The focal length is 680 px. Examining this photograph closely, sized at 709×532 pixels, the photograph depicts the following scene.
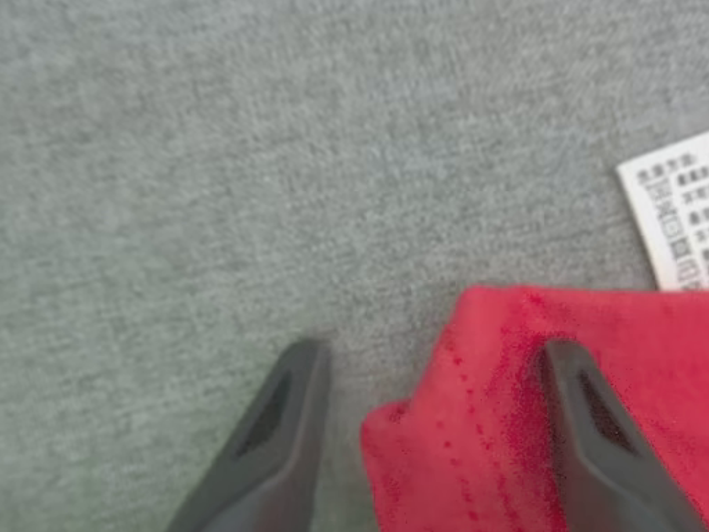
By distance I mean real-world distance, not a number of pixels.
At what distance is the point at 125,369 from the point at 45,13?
2.05 inches

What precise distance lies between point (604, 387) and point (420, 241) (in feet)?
0.105

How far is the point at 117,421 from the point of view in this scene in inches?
3.86

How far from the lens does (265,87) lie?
100mm

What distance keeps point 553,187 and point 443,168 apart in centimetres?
1.6

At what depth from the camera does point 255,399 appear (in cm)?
9.0

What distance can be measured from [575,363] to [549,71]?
42 mm

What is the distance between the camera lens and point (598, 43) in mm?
96

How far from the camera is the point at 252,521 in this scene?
0.073 metres

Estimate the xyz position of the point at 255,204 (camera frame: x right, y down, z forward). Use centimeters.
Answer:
(-1.4, -0.8, 9.9)

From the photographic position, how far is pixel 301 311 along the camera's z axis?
0.097 metres

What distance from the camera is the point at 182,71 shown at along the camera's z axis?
0.102m

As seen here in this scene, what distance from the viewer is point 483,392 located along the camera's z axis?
0.094m

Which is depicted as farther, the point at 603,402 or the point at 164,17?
the point at 164,17

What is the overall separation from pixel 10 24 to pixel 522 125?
2.91 inches

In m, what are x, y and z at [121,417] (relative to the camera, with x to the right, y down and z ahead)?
(-0.032, 0.021, 0.098)

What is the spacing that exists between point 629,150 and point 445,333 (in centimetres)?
3.7

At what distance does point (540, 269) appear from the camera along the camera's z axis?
0.094m

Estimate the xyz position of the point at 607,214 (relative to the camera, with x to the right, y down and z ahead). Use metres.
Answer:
(0.036, -0.007, 0.094)
